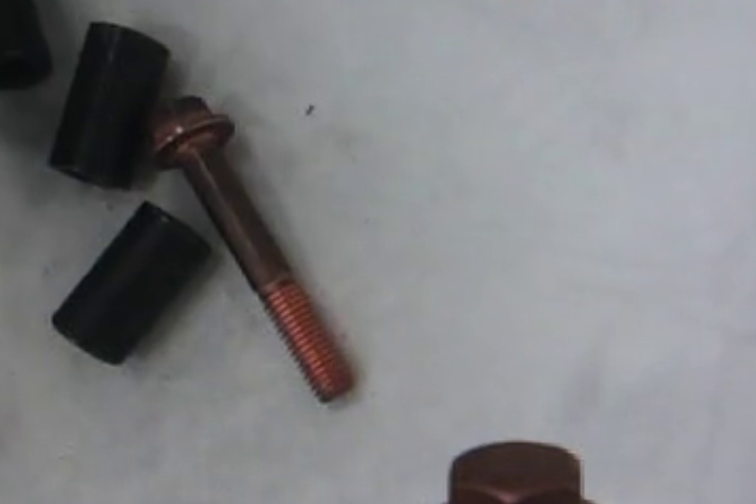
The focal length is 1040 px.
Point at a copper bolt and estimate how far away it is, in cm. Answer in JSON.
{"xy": [191, 134], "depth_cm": 22.4}
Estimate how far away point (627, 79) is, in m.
0.235
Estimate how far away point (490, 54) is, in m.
0.236
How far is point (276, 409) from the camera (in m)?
0.232
